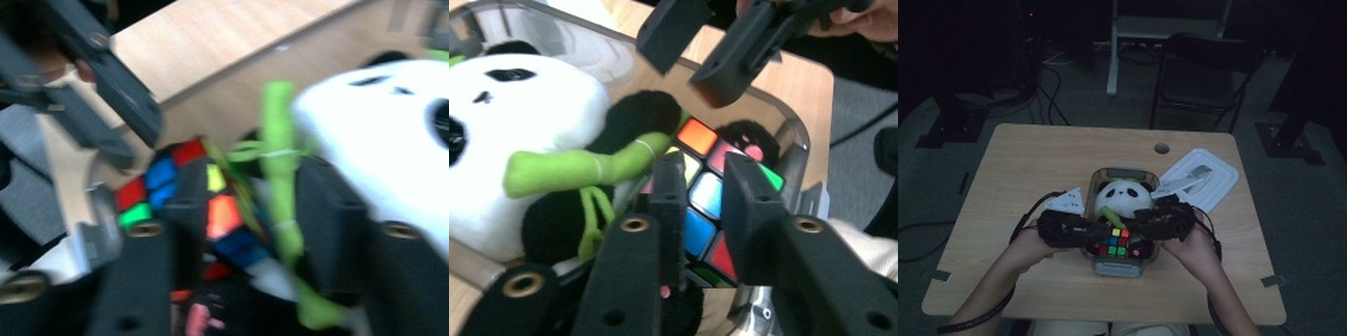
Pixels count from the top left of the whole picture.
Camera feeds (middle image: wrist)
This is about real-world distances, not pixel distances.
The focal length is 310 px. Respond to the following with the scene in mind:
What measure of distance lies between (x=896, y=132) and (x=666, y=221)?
0.366m

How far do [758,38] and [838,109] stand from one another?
142.7 centimetres

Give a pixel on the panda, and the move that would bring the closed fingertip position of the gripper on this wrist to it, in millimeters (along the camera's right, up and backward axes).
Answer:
[519, 114], offset (-91, 30, -48)

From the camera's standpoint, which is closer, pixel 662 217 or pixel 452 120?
pixel 662 217

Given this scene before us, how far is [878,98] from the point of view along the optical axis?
141.9 cm

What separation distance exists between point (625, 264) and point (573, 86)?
6.02 inches

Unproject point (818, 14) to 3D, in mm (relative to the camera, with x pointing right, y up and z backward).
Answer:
(56, 59, -115)

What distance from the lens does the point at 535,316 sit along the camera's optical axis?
0.051 meters

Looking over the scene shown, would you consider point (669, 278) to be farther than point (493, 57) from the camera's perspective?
No

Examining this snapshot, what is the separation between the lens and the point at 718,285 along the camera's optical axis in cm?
12.8

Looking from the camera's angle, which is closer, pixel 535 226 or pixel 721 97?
pixel 721 97

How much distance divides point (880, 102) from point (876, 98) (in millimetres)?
29

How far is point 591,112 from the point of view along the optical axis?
183 millimetres

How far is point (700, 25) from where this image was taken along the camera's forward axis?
147mm

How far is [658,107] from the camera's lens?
0.622 ft

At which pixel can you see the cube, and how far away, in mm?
[696,136], 141 mm

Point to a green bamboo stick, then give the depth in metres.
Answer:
[581,168], 0.141 metres

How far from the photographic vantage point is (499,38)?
0.219 m

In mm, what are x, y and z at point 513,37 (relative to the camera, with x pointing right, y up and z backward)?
(-116, 96, -221)

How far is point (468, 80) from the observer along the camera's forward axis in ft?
0.552
